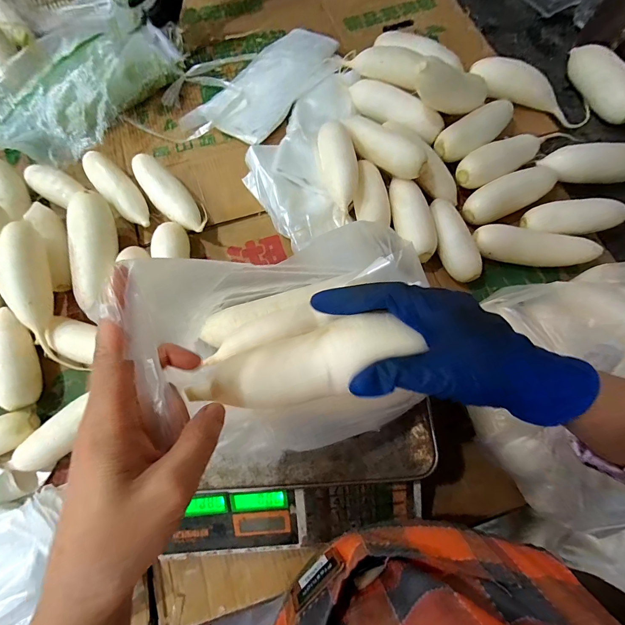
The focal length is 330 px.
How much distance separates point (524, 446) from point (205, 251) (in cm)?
50.9

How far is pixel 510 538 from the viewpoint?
0.634 m

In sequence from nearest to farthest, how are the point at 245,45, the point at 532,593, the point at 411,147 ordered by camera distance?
the point at 532,593, the point at 411,147, the point at 245,45

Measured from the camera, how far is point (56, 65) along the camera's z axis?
1.913ft

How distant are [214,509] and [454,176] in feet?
1.985

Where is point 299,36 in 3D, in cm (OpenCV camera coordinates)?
(-2.9, -57.3, 71.2)

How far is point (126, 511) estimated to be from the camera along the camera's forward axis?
0.143 m

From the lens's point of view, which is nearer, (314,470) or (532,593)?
(532,593)

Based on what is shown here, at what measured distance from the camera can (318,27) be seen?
76.4cm

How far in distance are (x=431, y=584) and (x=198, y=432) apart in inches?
6.83

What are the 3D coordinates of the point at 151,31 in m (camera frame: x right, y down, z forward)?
(-0.314, -0.543, 0.655)

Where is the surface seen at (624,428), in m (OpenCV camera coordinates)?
(0.222, 0.083, 0.236)

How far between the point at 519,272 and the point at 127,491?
588mm

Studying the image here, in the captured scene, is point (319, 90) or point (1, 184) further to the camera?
point (319, 90)

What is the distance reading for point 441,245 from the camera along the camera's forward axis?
1.697 feet

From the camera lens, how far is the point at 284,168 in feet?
1.776

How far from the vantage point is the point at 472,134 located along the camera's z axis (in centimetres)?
55.4

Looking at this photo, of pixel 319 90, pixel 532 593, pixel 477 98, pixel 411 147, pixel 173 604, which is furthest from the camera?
pixel 319 90

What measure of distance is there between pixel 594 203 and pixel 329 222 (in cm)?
41.4

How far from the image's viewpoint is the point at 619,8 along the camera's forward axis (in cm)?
62.5

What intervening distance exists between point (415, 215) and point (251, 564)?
1.731 feet

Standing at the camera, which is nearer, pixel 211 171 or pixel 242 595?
pixel 242 595

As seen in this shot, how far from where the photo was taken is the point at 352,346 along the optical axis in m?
0.227
